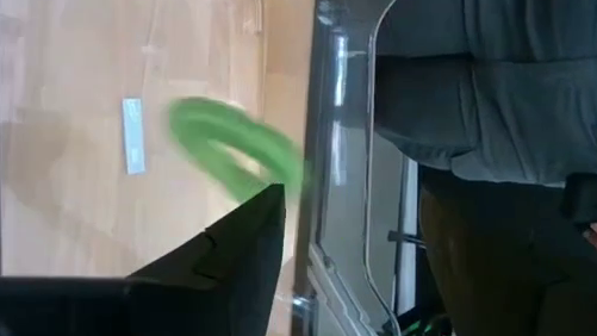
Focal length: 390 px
(1) Ignore everything else; how wide is the light green spring keychain at (234, 152), in inches? A rough figure will do.
Solution: around 2 inches
(2) what is distance of the light green spring keychain at (234, 152) to the camera
(in inches) A rough figure will do.
Solution: around 10 inches
